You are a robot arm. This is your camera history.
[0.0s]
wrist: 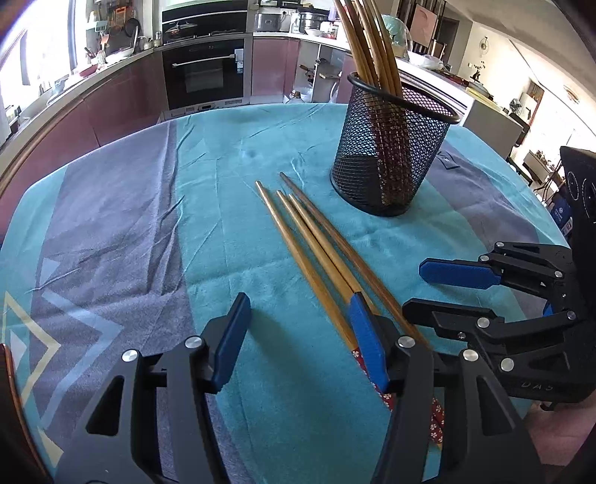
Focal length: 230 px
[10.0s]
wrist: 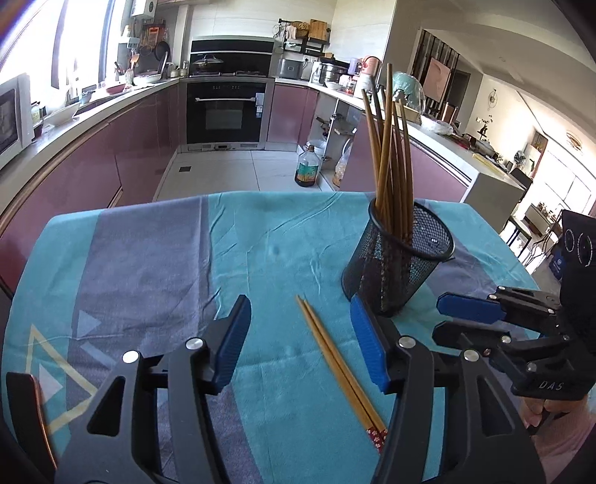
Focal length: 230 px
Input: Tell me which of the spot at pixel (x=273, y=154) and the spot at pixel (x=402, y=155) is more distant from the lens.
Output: spot at pixel (x=273, y=154)
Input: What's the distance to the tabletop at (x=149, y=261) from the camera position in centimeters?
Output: 20.8
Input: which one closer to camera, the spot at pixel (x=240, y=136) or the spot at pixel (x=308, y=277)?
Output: spot at pixel (x=308, y=277)
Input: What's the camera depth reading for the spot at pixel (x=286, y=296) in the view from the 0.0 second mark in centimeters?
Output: 12.8
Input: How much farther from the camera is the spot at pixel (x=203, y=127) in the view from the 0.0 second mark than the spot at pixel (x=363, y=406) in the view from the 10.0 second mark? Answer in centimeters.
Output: 7.9
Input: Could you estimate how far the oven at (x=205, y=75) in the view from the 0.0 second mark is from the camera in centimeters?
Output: 154.2
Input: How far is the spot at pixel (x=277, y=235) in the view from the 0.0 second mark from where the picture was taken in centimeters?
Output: 15.4
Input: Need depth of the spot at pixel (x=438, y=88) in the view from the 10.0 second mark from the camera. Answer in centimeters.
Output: 248.4
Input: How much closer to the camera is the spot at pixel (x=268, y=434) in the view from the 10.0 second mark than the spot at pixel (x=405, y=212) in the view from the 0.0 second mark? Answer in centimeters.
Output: 6.3
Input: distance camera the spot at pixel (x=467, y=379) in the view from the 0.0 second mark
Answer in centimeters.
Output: 4.8
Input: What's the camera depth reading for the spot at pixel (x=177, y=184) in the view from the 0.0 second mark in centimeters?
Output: 17.3
